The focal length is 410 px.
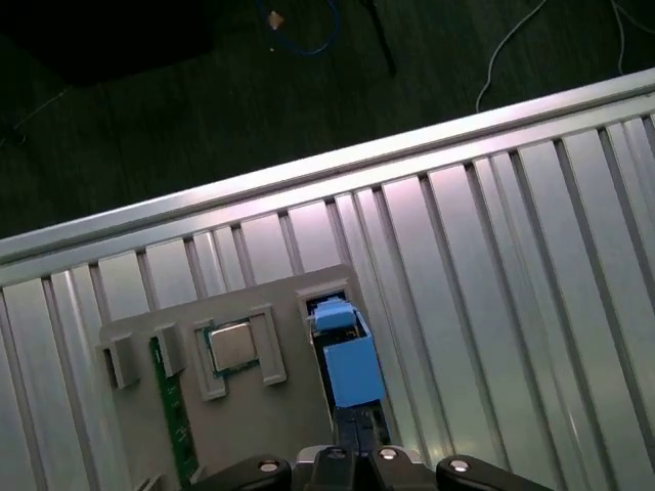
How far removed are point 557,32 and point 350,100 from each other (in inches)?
26.22

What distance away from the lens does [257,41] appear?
1185 mm

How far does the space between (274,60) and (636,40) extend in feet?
3.557

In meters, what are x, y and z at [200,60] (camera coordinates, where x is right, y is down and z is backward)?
(-0.374, -0.554, -1.176)

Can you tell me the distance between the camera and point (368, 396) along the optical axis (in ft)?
0.548

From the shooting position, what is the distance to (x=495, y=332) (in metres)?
0.326

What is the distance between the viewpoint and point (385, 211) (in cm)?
33.6

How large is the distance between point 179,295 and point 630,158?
0.390 m

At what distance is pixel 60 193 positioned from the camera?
3.762 ft

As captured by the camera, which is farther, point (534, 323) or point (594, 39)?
point (594, 39)

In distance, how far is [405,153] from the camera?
0.339 metres

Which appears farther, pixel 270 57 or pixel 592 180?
pixel 270 57

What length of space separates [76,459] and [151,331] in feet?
0.421

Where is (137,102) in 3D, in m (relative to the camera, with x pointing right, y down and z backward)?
(-0.551, -0.427, -1.164)

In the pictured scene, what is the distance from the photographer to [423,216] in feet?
1.087

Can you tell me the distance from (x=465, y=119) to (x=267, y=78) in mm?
971

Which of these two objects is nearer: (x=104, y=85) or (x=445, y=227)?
(x=445, y=227)

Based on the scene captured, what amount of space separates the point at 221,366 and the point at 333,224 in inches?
5.55

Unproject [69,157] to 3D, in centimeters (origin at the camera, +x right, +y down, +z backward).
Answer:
(-74.4, -26.8, -115.3)

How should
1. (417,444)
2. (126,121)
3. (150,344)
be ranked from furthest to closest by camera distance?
(126,121) > (417,444) > (150,344)

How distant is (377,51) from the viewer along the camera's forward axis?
1.188 m

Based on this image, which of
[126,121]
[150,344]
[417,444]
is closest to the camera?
[150,344]

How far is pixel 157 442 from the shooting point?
0.310 m
